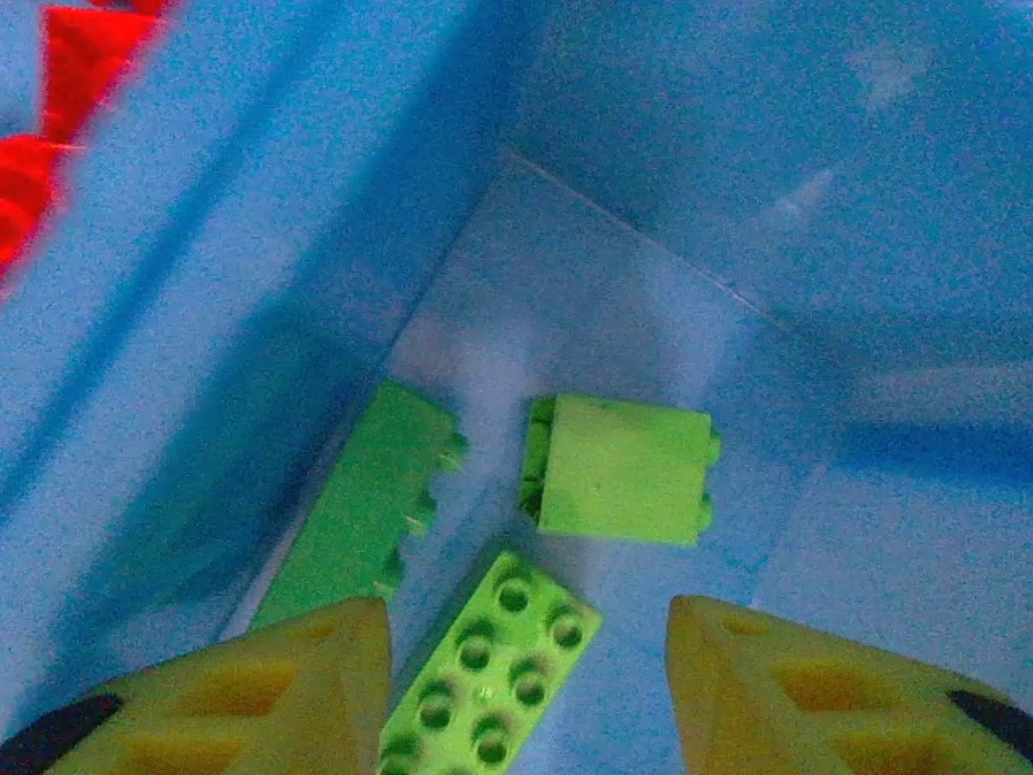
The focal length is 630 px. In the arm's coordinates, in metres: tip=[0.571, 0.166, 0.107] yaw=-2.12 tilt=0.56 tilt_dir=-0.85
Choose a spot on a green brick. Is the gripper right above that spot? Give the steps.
Green brick: pixel (375, 499)
Spot straight below the gripper: (475, 549)
Gap right in the image ≈ -0.024 m
Gap up in the image ≈ 0.015 m
Image right, in the arm's axes = (cos(yaw), sin(yaw)) = (cos(-2.12), sin(-2.12)) = (-0.522, -0.853)
Image up, in the arm's axes = (-sin(yaw), cos(yaw)) = (0.853, -0.522)
Move = gap right × image right + gap up × image up = -0.024 × (-0.522, -0.853) + 0.015 × (0.853, -0.522) = (0.025, 0.013) m
Goal = tip + move = (0.571, 0.166) + (0.025, 0.013) = (0.596, 0.179) m
Distance to move = √(0.025² + 0.013²) = 0.028 m
Lined up (within 0.02 m)? 0.028 ≥ 0.02, so no
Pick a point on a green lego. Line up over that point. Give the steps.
Green lego: pixel (522, 633)
Spot straight below the gripper: (475, 549)
Gap right in the image ≈ 0.011 m
Gap up in the image ≈ -0.019 m
Image right, in the arm's axes = (cos(yaw), sin(yaw)) = (cos(-2.12), sin(-2.12)) = (-0.522, -0.853)
Image up, in the arm's axes = (-sin(yaw), cos(yaw)) = (0.853, -0.522)
Move = gap right × image right + gap up × image up = 0.011 × (-0.522, -0.853) + (-0.019) × (0.853, -0.522) = (-0.022, 0.001) m
Goal = tip + move = (0.571, 0.166) + (-0.022, 0.001) = (0.549, 0.167) m
Distance to move = √((-0.022)² + 0.001²) = 0.022 m
Lined up before the move (within 0.02 m)? 0.022 ≥ 0.02, so no
